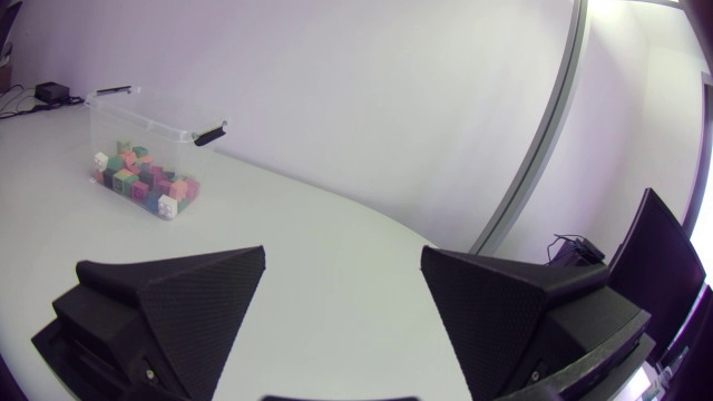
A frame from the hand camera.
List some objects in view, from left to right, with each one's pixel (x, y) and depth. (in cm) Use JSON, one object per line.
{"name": "colorful wooden cube", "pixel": [139, 189], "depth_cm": 34.0}
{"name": "colorful wooden cube", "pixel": [150, 202], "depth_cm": 35.2}
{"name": "colorful wooden cube", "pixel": [167, 205], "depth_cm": 35.8}
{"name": "colorful wooden cube", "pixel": [178, 188], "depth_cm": 36.6}

